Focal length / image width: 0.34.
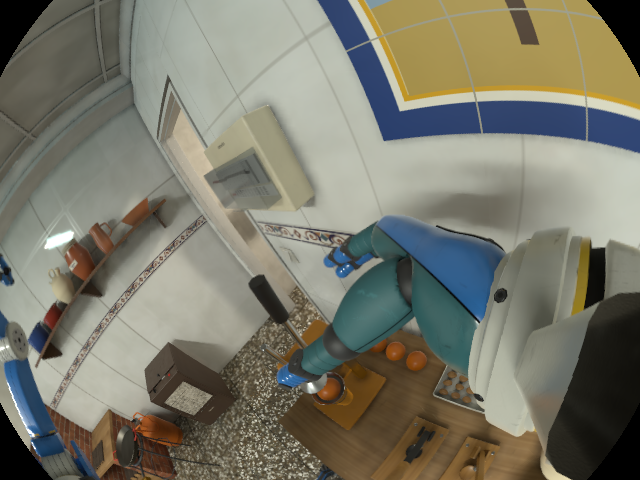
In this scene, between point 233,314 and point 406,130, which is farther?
point 233,314

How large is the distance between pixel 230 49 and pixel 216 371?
8.366 feet

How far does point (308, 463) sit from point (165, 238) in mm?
2022

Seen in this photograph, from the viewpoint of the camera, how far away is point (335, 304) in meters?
1.01

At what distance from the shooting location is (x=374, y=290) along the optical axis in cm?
8.2

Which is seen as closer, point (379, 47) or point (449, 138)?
point (379, 47)

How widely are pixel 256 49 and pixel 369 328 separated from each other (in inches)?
18.76

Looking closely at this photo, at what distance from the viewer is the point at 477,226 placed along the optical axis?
0.951ft

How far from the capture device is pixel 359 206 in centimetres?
44.8

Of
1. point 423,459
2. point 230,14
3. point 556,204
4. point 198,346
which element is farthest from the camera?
point 198,346

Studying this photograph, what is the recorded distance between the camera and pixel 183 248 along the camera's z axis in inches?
61.63

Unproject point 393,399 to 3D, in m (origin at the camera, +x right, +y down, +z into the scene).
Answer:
(0.235, 0.509, 0.532)

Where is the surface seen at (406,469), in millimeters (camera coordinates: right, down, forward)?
(162, 431, 215)

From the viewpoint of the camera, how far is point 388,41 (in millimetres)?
179

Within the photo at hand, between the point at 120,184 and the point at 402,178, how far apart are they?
73.23 inches

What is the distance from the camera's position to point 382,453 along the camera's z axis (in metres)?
0.40

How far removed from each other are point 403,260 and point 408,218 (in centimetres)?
3.5

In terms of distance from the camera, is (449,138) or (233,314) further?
(233,314)

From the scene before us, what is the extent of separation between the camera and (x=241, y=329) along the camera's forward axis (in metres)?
2.03

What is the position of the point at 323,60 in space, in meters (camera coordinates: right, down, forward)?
(0.005, -0.277, 0.254)

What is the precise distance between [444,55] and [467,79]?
0.04 meters

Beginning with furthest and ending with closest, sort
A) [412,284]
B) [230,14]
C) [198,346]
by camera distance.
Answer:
[198,346]
[230,14]
[412,284]

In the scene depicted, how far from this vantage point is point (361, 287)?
8.8cm
